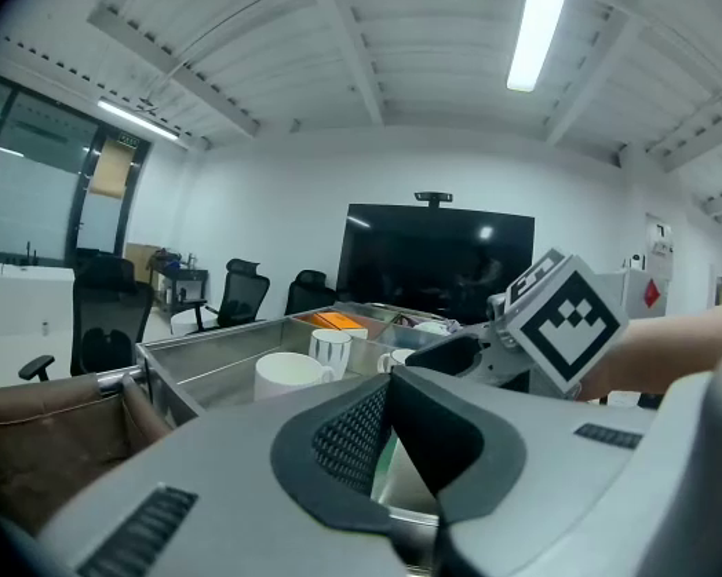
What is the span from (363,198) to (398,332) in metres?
1.593

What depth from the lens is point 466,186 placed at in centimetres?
154.6

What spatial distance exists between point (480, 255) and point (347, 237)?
0.885 m

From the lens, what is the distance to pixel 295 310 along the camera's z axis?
6.438ft

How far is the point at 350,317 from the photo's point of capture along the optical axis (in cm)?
67.0

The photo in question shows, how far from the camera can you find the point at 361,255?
1.402 metres

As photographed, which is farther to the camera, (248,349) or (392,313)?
(392,313)

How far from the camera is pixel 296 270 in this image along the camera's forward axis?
2.111 metres

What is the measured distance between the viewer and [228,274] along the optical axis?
1968 millimetres

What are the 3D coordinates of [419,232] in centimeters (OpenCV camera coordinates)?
(36.1, -35.2, 122.6)

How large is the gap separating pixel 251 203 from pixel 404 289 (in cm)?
220.1

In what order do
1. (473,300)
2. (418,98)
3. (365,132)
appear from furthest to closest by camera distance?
1. (365,132)
2. (418,98)
3. (473,300)

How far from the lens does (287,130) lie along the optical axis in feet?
7.156

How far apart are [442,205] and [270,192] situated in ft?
6.313

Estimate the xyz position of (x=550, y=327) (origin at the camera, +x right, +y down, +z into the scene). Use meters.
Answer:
(0.108, 0.025, 0.091)

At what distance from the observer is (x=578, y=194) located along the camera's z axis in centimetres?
117.4

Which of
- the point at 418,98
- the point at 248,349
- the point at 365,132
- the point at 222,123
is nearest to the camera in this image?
the point at 248,349

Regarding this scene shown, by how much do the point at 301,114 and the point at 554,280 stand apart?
9.681 ft

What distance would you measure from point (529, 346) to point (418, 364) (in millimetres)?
149

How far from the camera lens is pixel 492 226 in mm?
1032

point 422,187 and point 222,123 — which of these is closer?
point 422,187

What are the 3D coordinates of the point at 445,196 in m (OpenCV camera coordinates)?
(0.547, -0.605, 1.207)
